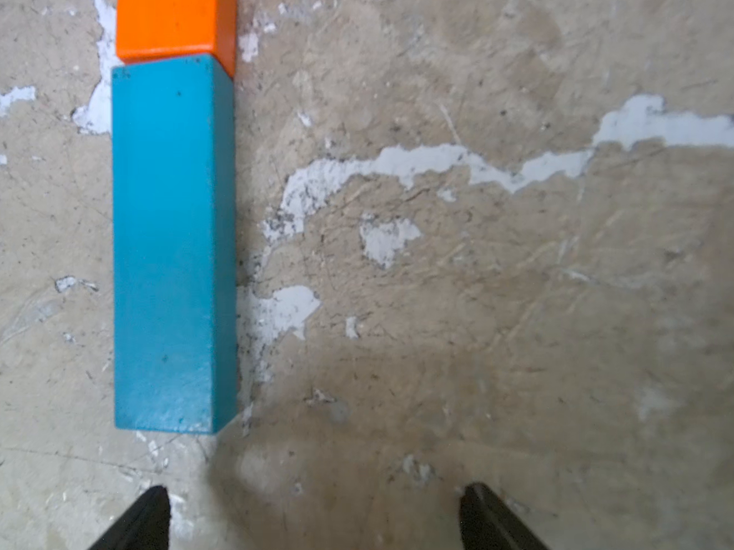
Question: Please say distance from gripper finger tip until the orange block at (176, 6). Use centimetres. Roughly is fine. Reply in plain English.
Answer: It's 13 centimeters.

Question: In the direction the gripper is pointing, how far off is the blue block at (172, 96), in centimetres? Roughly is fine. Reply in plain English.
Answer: 5 centimeters from the fingertips.

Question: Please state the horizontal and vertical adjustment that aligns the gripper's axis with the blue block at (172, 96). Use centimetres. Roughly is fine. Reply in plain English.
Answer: Needs 4 centimeters left and 9 centimeters up to point at the blue block at (172, 96).

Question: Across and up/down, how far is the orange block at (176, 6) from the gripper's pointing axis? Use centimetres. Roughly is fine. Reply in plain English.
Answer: The alignment correction needed for the orange block at (176, 6) in the gripper frame is 4 centimeters left and 11 centimeters up.

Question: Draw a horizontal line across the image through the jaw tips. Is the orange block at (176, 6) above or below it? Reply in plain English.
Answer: The orange block at (176, 6) appears above the jaw tips in the image.

